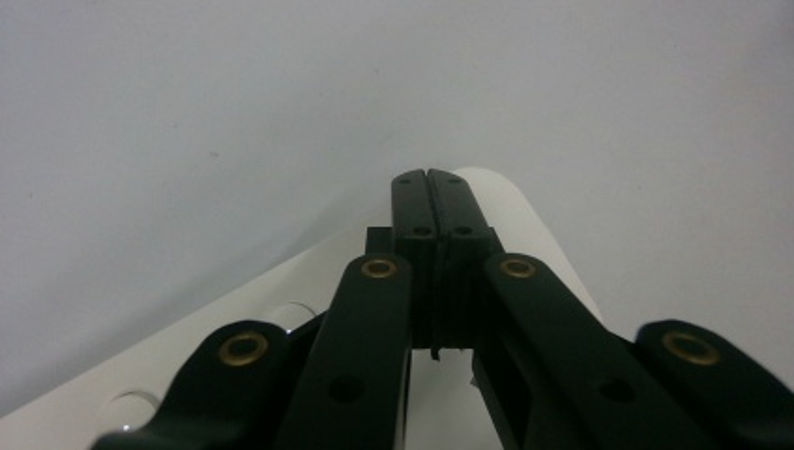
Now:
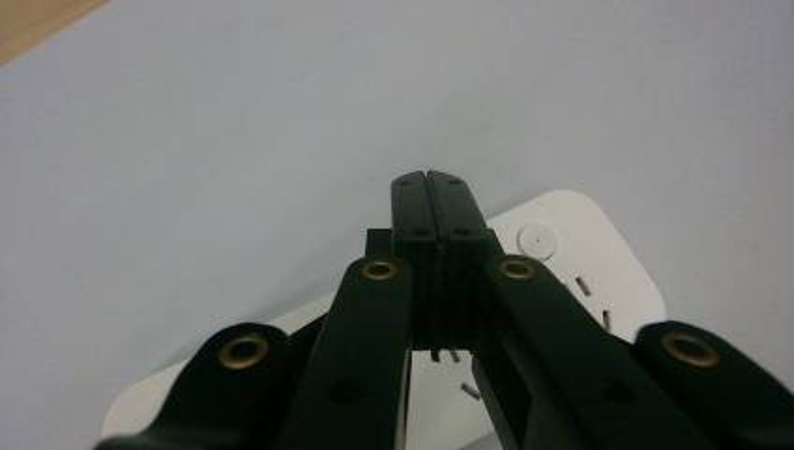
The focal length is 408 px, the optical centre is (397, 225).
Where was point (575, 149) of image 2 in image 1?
[497, 95]
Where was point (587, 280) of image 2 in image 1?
hidden
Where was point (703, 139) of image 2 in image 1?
[653, 78]
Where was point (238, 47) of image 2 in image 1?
out of view
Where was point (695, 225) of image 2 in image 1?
[642, 192]
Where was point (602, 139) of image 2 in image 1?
[530, 81]
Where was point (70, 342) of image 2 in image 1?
out of view
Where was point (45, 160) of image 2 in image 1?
out of view
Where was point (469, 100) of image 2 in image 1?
[354, 29]
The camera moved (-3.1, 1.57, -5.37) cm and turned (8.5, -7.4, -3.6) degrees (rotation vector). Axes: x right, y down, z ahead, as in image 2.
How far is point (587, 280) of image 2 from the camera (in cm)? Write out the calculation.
Same point in image 1: hidden, so can't triangulate
Depth ≈ 15.7 cm
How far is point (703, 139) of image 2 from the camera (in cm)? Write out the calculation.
Same point in image 1: (653, 78)
Lens distortion: small
Without the rotation = (653, 78) rotated by (-8.5, 7.4, 3.6) degrees = (728, 151)
Shift in x = 728 - 703 = 25 px
Pixels from centre = 728 - 397 = 331 px
Depth = (focal length · move right - pixels from centre · move ahead) / shift = (408 · (-3.1) - 331 · (-5.37)) / 25 = (-1264.8 - (-1777.47)) / 25 = 512.67 / 25 = 20.5 cm
